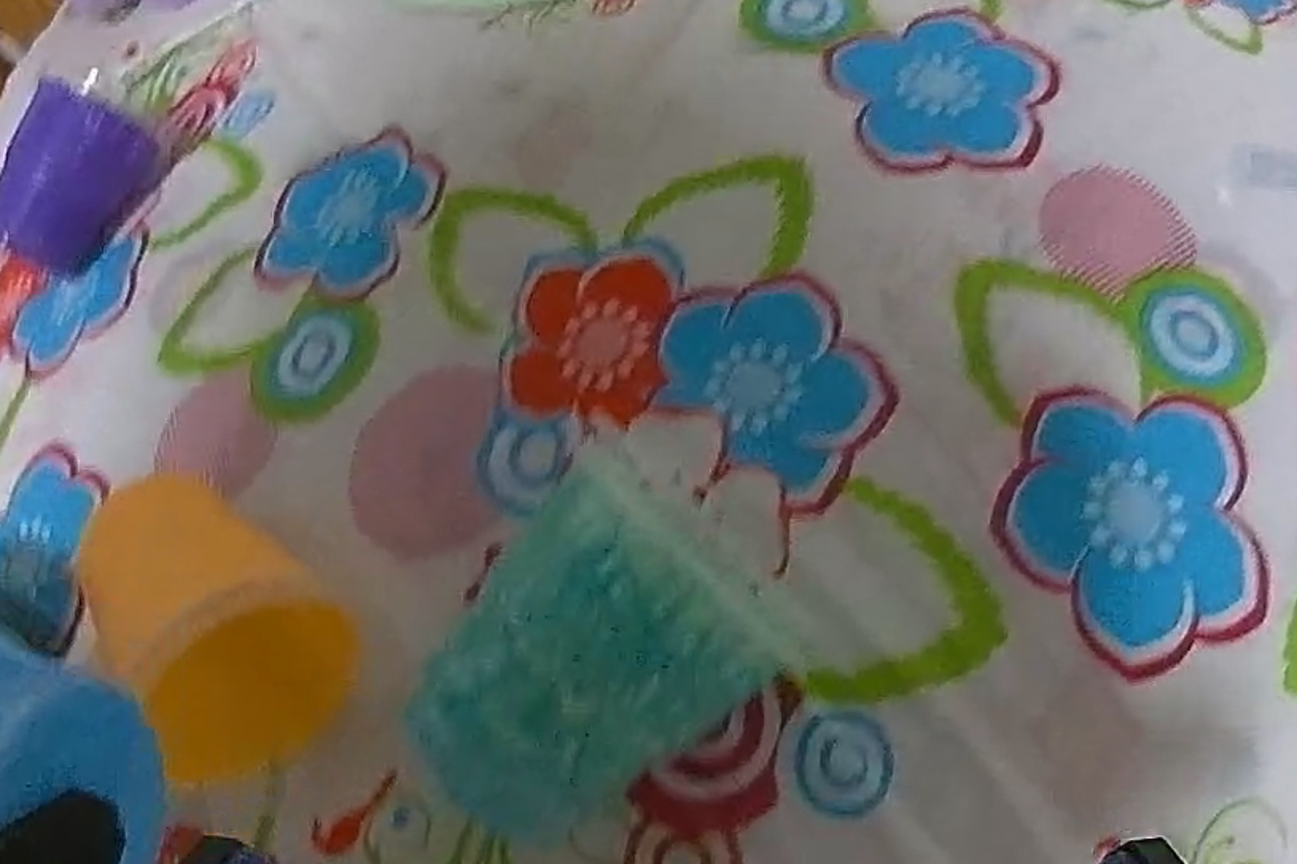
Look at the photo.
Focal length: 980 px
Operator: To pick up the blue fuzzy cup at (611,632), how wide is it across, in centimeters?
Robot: Approx. 5.6 cm.
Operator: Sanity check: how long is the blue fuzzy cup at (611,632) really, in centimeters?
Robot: Approx. 8.0 cm.
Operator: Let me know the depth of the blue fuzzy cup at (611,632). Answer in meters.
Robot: Approx. 0.195 m.
